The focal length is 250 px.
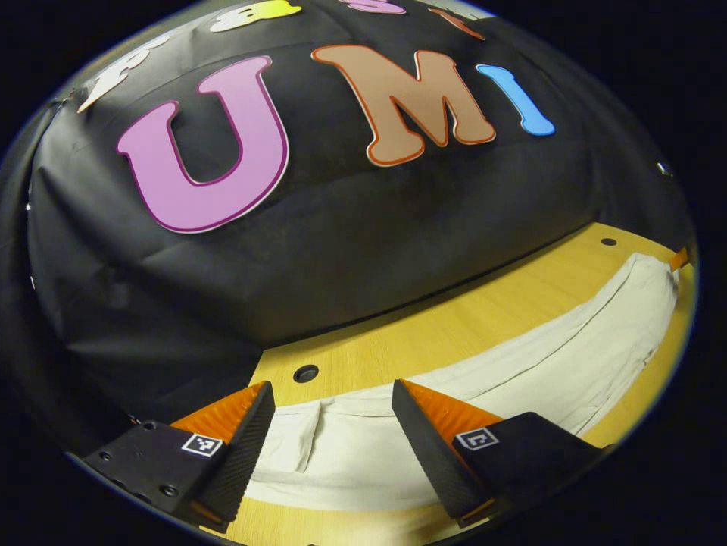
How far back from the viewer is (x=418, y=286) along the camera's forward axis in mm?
466

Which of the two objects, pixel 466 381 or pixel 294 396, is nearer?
pixel 466 381

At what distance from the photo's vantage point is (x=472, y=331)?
1.244 feet

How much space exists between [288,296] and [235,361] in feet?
0.834

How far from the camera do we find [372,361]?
1.300 feet

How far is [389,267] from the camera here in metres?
0.429

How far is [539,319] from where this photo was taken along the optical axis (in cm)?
32.7

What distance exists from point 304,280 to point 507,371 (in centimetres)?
35.0

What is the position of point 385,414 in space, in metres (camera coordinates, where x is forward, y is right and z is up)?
(0.255, 0.034, -0.199)

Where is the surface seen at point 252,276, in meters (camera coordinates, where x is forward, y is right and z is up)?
(0.374, -0.184, -0.006)

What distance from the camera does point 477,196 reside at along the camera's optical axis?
0.417 metres

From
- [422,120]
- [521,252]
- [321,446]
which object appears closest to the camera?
[321,446]

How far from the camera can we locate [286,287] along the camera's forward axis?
1.316 feet

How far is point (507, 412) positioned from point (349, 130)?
1.525 ft

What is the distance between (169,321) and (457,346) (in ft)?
1.789

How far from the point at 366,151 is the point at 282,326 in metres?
0.395

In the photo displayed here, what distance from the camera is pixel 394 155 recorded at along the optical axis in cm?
34.4

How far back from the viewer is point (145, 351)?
0.346 metres

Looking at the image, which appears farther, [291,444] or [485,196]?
[485,196]

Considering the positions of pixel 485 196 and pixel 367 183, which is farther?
pixel 485 196

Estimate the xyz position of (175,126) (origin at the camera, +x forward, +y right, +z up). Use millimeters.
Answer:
(230, -291, 277)

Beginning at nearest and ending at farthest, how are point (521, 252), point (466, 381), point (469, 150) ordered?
point (466, 381) < point (469, 150) < point (521, 252)

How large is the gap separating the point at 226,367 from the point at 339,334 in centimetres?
28.9
